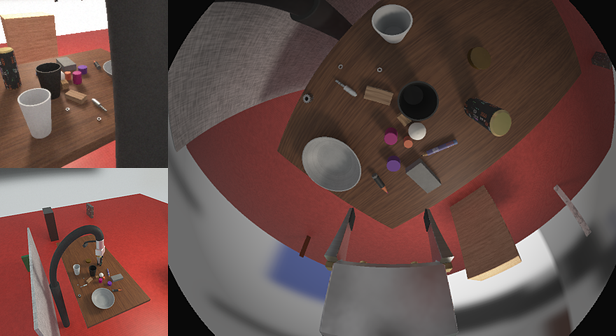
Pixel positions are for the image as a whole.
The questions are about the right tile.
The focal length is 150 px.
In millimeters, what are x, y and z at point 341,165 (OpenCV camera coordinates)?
(-152, -9, 437)

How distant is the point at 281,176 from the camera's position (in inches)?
64.19

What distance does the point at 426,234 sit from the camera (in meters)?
2.168

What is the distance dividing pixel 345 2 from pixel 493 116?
73.4 cm

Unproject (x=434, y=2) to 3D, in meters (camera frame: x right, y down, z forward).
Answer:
(0.096, -0.374, 0.184)

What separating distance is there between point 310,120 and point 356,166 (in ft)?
0.617

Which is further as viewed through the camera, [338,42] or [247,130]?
[247,130]

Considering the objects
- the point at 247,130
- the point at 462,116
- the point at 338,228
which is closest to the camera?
the point at 462,116

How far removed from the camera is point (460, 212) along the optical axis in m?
1.619

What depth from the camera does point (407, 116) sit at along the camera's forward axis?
261 millimetres

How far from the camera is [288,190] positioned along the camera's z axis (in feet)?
5.829

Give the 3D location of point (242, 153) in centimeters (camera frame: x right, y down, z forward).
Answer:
(-217.3, -21.0, 144.9)

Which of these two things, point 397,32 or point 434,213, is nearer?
point 397,32

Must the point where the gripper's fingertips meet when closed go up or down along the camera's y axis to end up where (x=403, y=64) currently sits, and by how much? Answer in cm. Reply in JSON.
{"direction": "up", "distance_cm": 27.9}

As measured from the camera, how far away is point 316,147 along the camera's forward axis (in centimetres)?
39.0

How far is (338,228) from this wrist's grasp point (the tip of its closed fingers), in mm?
2393

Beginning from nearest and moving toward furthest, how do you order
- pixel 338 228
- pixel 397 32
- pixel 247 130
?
pixel 397 32 → pixel 247 130 → pixel 338 228

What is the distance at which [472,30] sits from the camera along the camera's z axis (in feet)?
0.702

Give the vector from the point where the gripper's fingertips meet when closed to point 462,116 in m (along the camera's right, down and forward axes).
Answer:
(0.182, -0.181, 0.187)

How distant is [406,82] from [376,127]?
135 mm

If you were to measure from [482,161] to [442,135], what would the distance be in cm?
16.7

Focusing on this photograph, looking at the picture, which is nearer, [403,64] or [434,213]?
[403,64]

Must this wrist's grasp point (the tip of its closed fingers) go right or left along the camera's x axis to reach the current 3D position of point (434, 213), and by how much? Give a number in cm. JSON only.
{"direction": "right", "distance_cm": 54.9}

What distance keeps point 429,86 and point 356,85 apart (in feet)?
0.584

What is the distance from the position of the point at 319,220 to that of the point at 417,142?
2298mm

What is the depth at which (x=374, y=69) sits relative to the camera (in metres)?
0.292

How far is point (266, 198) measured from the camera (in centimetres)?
194.6
